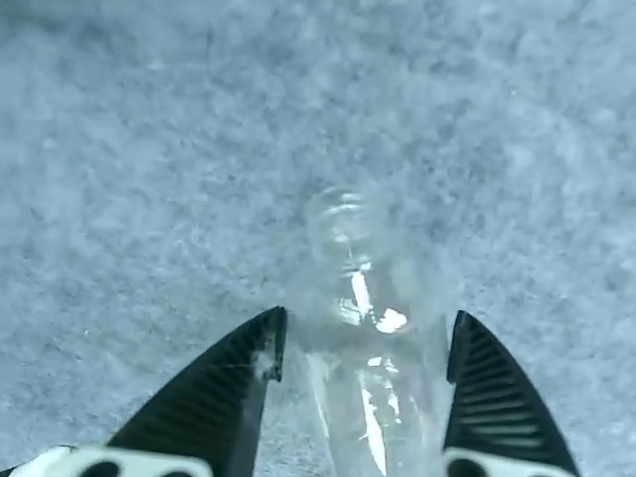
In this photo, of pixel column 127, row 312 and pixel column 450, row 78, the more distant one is pixel column 127, row 312.
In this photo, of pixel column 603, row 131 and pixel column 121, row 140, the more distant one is pixel column 121, row 140.
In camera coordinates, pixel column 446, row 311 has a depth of 13.2 centimeters.
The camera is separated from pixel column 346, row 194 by 12.3 centimeters.
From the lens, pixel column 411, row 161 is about 11.5 centimeters away.
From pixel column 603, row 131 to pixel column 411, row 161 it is 4.4 centimeters.
